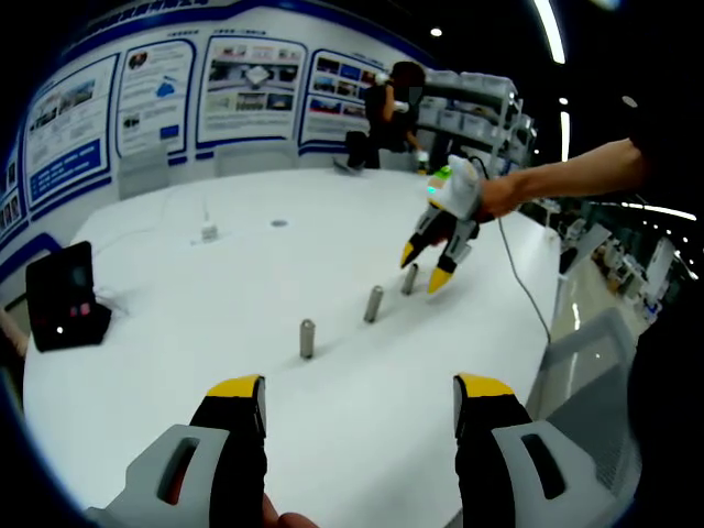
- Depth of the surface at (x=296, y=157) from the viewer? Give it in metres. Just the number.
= 1.059
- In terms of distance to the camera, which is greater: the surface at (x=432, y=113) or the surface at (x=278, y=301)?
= surface at (x=432, y=113)
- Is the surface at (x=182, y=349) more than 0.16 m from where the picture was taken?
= Yes.
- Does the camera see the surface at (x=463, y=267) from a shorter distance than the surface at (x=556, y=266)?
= Yes.
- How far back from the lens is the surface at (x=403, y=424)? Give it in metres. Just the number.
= 0.201
